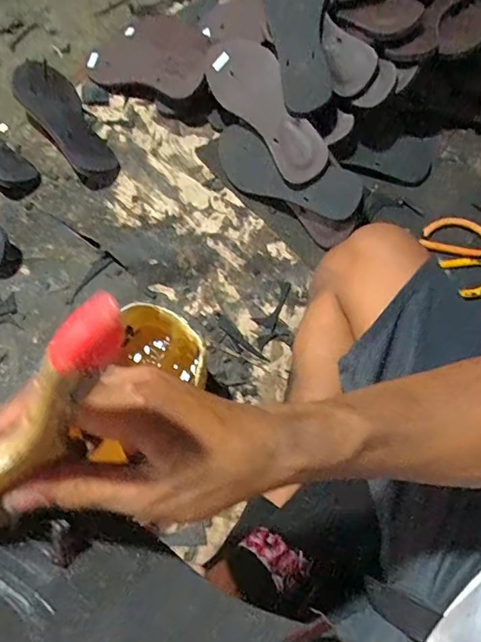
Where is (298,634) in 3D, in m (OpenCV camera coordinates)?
(0.032, 0.174, 0.260)

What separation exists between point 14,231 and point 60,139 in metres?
0.16

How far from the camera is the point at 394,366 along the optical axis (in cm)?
45.6

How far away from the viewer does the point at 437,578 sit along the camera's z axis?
388 mm

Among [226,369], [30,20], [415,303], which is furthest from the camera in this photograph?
[30,20]

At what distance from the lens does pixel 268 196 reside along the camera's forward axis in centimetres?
67.1

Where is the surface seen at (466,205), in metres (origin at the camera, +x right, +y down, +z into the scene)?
(0.327, -0.167, 0.686)

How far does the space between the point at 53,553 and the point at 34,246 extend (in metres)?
0.51

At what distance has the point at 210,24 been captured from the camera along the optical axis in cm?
77.1

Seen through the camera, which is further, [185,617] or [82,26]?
[82,26]

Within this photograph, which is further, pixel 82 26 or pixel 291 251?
pixel 82 26

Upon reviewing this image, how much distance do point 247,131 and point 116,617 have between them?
60.7 centimetres

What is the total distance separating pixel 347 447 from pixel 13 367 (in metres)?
0.48

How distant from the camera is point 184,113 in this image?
729 mm

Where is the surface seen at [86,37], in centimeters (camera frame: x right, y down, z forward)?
(-27.8, -50.9, 84.1)

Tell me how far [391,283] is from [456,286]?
19.3cm

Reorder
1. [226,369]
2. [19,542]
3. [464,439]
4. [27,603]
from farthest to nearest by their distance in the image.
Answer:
[226,369]
[464,439]
[19,542]
[27,603]

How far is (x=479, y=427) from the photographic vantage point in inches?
11.10

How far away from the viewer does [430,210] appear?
68.8 centimetres

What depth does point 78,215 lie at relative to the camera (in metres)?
0.67

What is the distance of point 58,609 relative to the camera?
0.712 ft

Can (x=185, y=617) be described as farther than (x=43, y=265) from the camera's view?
No

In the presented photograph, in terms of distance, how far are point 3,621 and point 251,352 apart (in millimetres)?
441
